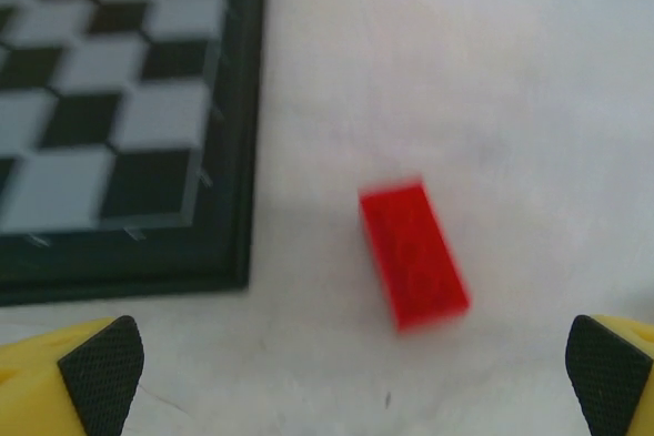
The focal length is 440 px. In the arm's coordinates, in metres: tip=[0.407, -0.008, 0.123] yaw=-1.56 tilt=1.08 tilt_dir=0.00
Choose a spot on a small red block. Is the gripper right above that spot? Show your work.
Small red block: at (413, 254)
Spot straight below the gripper: (348, 411)
Offset right in the image: about 0.029 m
Offset up in the image: about 0.058 m
Image right, in the arm's axes = (cos(yaw), sin(yaw)) = (cos(-1.56), sin(-1.56)) = (0.011, -1.000)
Image up, in the arm's axes = (-sin(yaw), cos(yaw)) = (1.000, 0.011)
Move = offset right * image right + offset up * image up = 0.029 * (0.011, -1.000) + 0.058 * (1.000, 0.011) = (0.058, -0.028) m
New position = tip + move = (0.407, -0.008) + (0.058, -0.028) = (0.465, -0.036) m
Distance to move = sqrt(0.058^2 + (-0.028)^2) = 0.064 m
Lined up (within 0.02 m)? 0.064 >= 0.02, so no
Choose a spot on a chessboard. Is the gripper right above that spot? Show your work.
Chessboard: at (111, 97)
Spot straight below the gripper: (348, 411)
Offset right in the image: about -0.120 m
Offset up in the image: about 0.137 m
Image right, in the arm's axes = (cos(yaw), sin(yaw)) = (cos(-1.56), sin(-1.56)) = (0.011, -1.000)
Image up, in the arm's axes = (-sin(yaw), cos(yaw)) = (1.000, 0.011)
Move = offset right * image right + offset up * image up = -0.120 * (0.011, -1.000) + 0.137 * (1.000, 0.011) = (0.136, 0.122) m
New position = tip + move = (0.407, -0.008) + (0.136, 0.122) = (0.543, 0.114) m
Distance to move = sqrt(0.136^2 + 0.122^2) = 0.183 m
Lined up (within 0.02 m)? 0.183 >= 0.02, so no
